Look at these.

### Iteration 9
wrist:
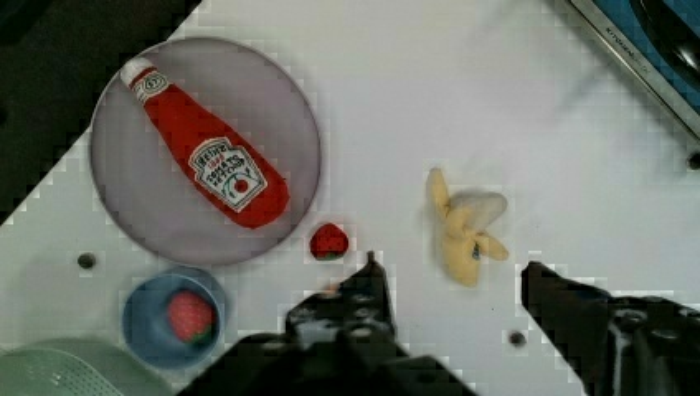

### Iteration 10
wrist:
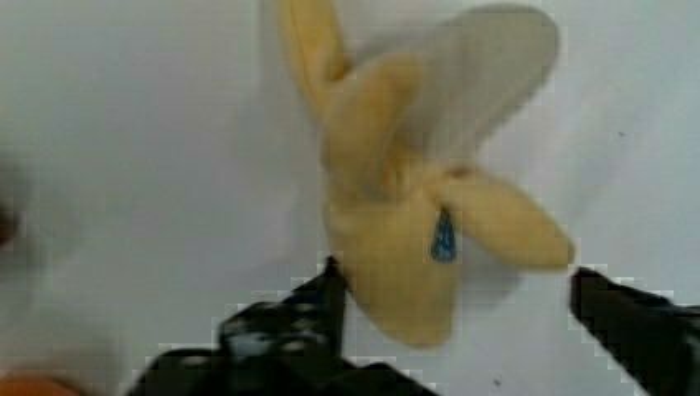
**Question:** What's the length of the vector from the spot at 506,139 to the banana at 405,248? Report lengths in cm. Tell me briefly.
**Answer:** Best guess: 5.1 cm.

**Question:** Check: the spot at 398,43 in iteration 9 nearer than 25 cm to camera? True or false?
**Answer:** False.

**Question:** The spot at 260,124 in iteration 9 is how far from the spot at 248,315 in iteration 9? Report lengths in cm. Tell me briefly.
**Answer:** Roughly 21.7 cm in a straight line.

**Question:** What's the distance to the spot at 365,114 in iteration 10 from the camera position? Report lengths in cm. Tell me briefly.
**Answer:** Depth: 16.1 cm.

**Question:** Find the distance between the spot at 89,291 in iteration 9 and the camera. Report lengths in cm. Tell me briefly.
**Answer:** Depth: 57.6 cm.

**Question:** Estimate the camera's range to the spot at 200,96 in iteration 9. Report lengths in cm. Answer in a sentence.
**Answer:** Its depth is about 57.2 cm.

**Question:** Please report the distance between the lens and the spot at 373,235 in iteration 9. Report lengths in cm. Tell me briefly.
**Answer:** Depth: 57.8 cm.

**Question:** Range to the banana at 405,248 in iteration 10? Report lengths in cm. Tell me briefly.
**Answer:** 17.1 cm from the camera.

